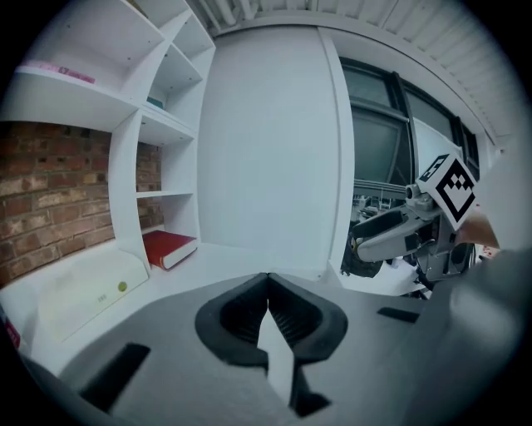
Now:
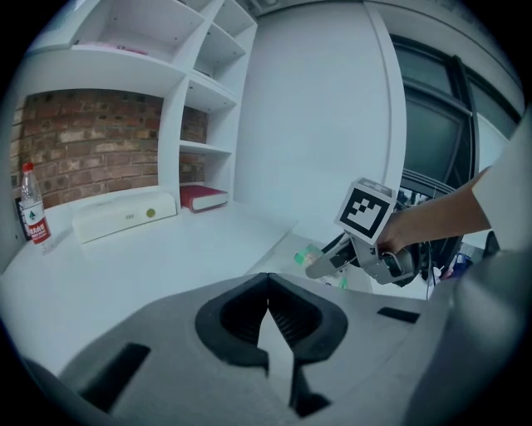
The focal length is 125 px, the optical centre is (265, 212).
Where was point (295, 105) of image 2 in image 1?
[251, 133]
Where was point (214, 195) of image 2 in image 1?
[184, 246]
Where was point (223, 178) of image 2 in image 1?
[186, 222]
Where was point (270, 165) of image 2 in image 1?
[231, 196]
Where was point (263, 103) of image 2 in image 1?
[217, 131]
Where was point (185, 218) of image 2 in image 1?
[158, 279]
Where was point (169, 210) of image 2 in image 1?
[141, 277]
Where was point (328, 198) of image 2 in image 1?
[292, 220]
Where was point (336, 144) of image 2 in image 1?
[293, 170]
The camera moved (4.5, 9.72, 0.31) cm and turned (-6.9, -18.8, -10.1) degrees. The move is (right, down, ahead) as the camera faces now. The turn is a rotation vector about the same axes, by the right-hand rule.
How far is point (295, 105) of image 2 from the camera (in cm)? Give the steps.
Match in image 1: (251, 133)
Lens distortion: too large to triangulate
Depth ≈ 66.1 cm
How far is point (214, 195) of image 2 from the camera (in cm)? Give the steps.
Match in image 1: (184, 246)
Lens distortion: too large to triangulate
Depth ≈ 48.5 cm
